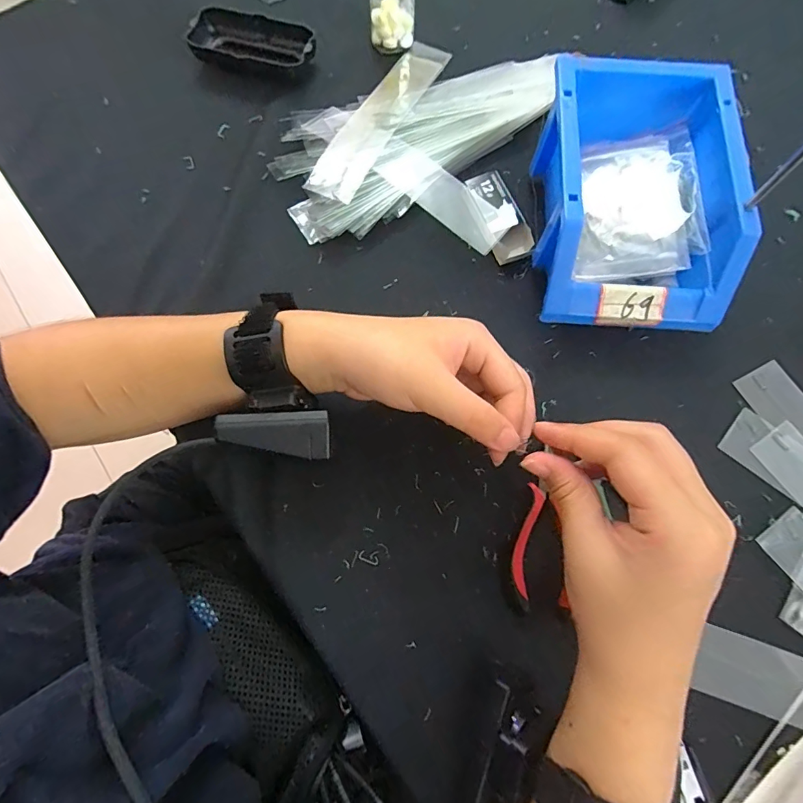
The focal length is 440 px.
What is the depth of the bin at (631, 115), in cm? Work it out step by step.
Endpoints: (644, 61), (644, 328)
Actual size ≈ 19.8 cm
Size in the image = 328 - 61 = 267 px
Distance from the camera = focal length * actual size / size in the image = 440 * 19.8 / 267 = 32.6 cm
